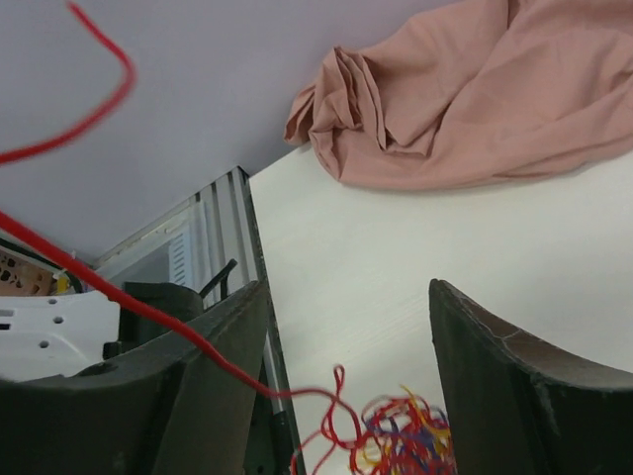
which one is more distant the spot at (x=87, y=121) or the spot at (x=475, y=172)
spot at (x=87, y=121)
which one is more distant the spot at (x=206, y=62) or the spot at (x=203, y=364)
spot at (x=206, y=62)
which one is more distant the spot at (x=387, y=391) or the spot at (x=174, y=182)
spot at (x=174, y=182)
